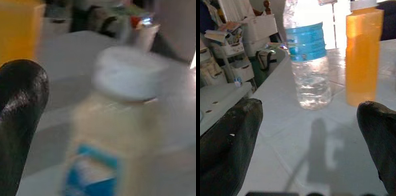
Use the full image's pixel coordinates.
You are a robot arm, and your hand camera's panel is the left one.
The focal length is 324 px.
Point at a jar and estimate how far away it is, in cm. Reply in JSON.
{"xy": [109, 148], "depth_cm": 19.3}
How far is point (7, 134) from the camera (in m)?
0.07
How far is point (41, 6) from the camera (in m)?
0.22
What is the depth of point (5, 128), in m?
0.07
